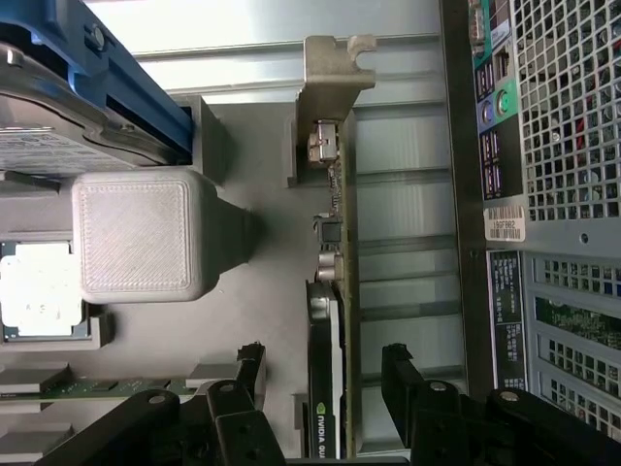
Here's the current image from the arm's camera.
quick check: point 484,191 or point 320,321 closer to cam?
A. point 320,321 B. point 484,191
A.
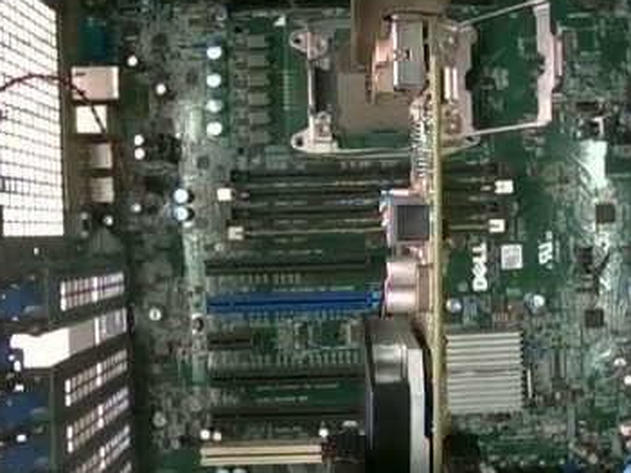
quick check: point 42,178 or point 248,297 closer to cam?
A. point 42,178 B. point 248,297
A.
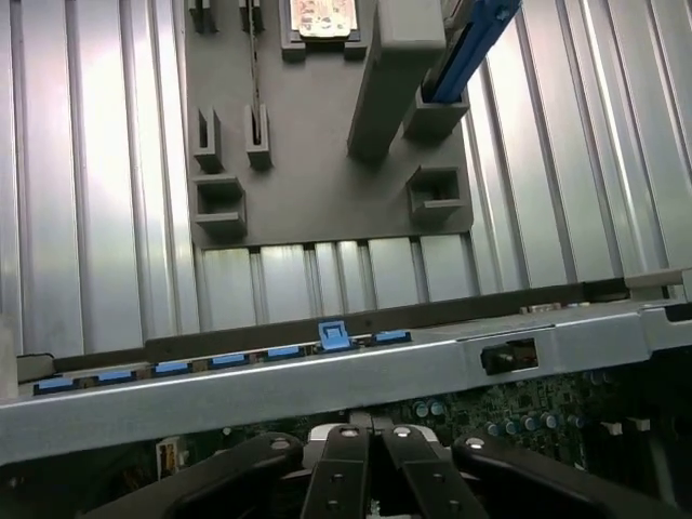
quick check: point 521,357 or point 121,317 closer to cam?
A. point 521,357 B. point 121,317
A.
